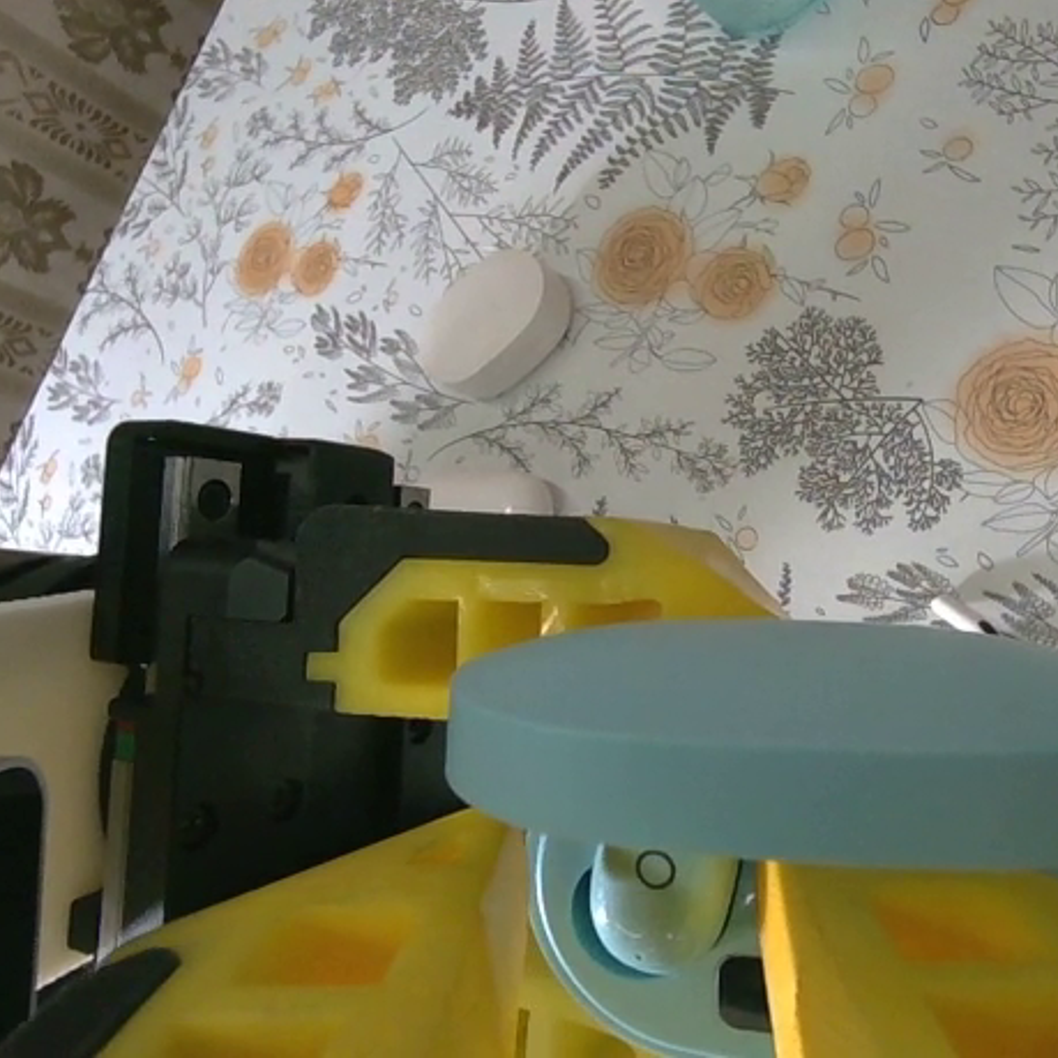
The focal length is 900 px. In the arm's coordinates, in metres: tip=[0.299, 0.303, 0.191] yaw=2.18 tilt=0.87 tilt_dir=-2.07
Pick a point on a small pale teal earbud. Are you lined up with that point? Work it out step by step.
Small pale teal earbud: at (660, 907)
Where the gripper would land if it went straight down: (651, 846)
Error right in the image ≈ 0.000 m
Error up in the image ≈ -0.006 m
Image right, in the arm's axes = (cos(yaw), sin(yaw)) = (cos(2.18), sin(2.18)) = (-0.572, 0.820)
Image up, in the arm's axes = (-sin(yaw), cos(yaw)) = (-0.820, -0.572)
Move = error right × image right + error up × image up = 0.000 × (-0.572, 0.820) + (-0.006) × (-0.820, -0.572) = (0.005, 0.003) m
New position = tip + move = (0.299, 0.303) + (0.005, 0.003) = (0.304, 0.306) m
Length of the move = √(0.005² + 0.003²) = 0.006 m
Lined up (within 0.02 m)? 0.006 < 0.02, so yes
